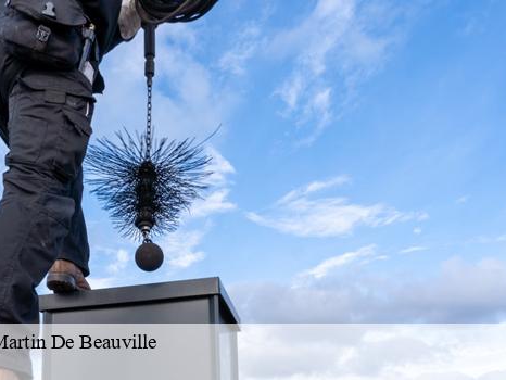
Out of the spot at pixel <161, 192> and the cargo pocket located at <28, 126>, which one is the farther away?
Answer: spot at pixel <161, 192>
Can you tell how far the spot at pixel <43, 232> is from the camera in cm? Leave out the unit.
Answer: 253
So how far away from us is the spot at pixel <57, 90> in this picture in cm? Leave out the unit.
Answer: 266
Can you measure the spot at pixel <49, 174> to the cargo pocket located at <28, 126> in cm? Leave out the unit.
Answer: 12
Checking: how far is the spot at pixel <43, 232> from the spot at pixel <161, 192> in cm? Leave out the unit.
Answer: 94
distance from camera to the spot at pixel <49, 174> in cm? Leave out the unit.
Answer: 259
